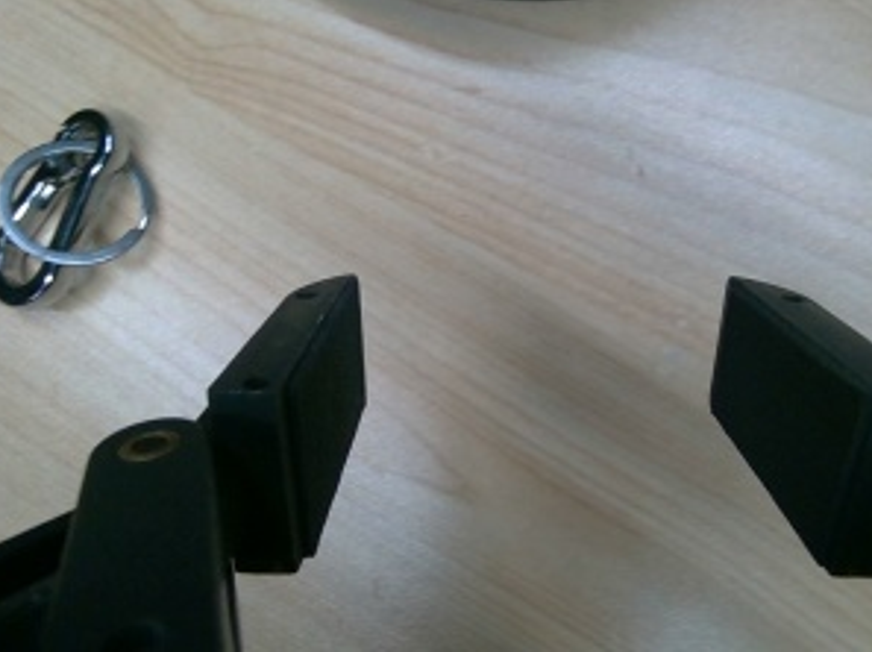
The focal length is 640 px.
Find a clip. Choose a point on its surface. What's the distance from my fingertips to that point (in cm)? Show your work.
Where the fingertips would meet: pixel (536, 336), depth: about 11.2 cm
Clip: pixel (83, 160), depth: about 14.3 cm
Ahead = object depth - fingertip depth = 14.3 - 11.2 = 3.1 cm
Right of the fingertips: about -9.9 cm
Down from the fingertips: about -3.8 cm
Total distance = sqrt(ahead^2 + right^2 + down^2) = sqrt(3.1^2 + (-9.9)^2 + (-3.8)^2) = 11.0 cm
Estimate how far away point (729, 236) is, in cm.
14.0
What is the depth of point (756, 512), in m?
0.136
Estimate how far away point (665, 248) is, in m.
0.141
